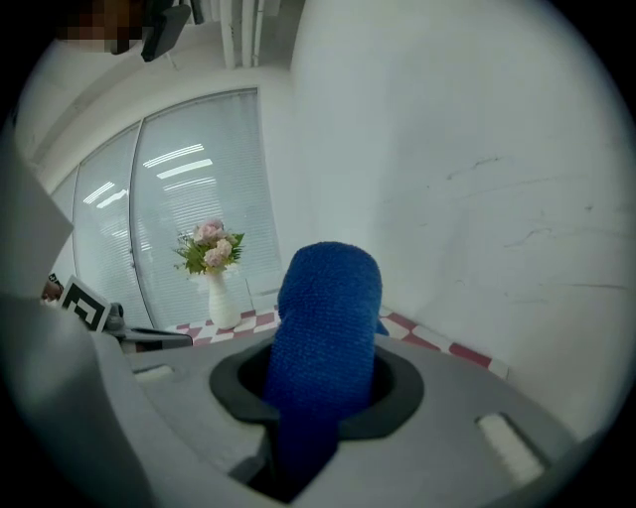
- Is the surface at <211, 271> more than 23 cm from where the picture was taken? Return a boolean.
- true
- Are the camera and the surface at <209, 273> more than 31 cm apart? Return a boolean.
- true
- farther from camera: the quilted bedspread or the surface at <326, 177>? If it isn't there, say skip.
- skip
